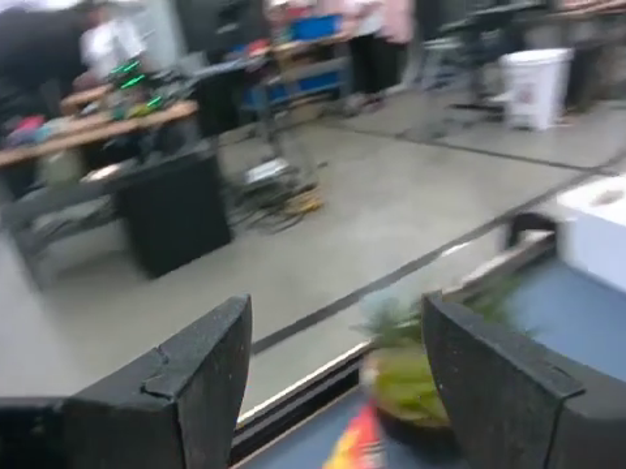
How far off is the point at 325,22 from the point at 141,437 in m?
4.884

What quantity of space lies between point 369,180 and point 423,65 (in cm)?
161.8

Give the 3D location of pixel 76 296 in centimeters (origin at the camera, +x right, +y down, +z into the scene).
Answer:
(-134.2, 35.1, 233.7)

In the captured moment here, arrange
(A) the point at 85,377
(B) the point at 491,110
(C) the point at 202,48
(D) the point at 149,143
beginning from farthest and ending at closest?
(B) the point at 491,110 → (C) the point at 202,48 → (D) the point at 149,143 → (A) the point at 85,377

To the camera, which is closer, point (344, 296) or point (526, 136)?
point (344, 296)

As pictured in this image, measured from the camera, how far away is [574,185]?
2.635m

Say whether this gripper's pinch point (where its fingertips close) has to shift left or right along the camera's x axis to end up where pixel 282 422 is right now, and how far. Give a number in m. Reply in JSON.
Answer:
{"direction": "left", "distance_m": 0.033}

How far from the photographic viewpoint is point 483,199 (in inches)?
104.51

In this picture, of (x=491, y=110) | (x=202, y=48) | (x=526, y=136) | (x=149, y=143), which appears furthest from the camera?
(x=491, y=110)

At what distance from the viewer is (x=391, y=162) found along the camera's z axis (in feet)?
11.612

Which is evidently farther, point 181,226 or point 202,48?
point 202,48

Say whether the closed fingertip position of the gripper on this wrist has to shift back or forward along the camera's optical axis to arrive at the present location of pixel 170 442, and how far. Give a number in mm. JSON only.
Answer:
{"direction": "back", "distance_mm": 53}

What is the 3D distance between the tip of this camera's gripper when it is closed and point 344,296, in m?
1.897

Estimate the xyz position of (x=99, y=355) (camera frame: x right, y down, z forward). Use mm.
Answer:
(-952, 538, 1841)

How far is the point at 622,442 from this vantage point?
0.049m

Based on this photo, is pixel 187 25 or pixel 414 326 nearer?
pixel 414 326

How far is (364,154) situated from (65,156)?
2.383 m

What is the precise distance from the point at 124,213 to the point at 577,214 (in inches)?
83.57

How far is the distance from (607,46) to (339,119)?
2.655 metres

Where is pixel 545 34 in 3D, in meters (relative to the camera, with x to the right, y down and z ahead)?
(2.169, -1.867, 3.995)

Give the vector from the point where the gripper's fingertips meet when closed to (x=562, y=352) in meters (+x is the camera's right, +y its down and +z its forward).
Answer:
(0.223, 0.089, 0.283)

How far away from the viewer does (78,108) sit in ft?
8.591

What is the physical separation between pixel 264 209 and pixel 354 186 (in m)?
0.695

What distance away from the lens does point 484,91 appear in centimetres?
437.9

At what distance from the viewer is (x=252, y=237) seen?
2.669 meters

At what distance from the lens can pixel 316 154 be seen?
159.55 inches

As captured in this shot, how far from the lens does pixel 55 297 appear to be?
92.83 inches
